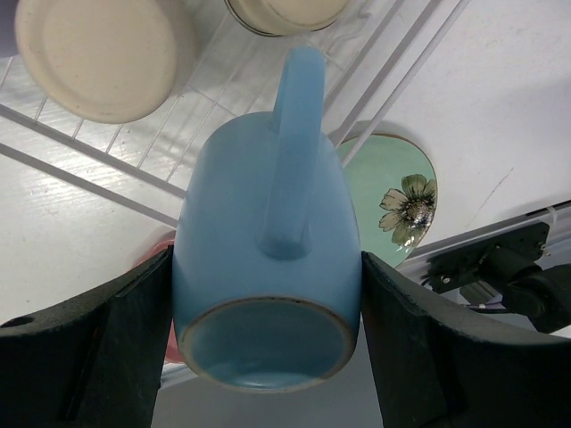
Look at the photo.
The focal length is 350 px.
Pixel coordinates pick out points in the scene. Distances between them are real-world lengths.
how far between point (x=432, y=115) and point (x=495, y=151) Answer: 119 mm.
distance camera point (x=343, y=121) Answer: 372 mm.
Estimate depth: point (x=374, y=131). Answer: 389 mm.
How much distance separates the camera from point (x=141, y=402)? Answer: 105 mm.
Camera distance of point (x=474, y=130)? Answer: 423 mm.
